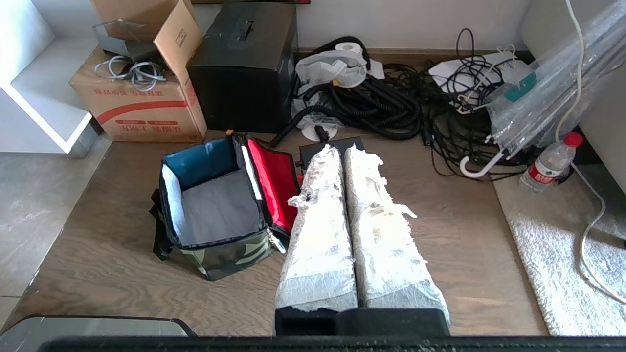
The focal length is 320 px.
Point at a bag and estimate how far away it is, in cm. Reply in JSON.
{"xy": [225, 215], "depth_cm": 83.5}
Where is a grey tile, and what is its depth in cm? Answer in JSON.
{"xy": [44, 180], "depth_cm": 92.0}
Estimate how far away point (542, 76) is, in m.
0.695
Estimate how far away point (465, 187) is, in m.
0.881
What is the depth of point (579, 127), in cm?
82.4
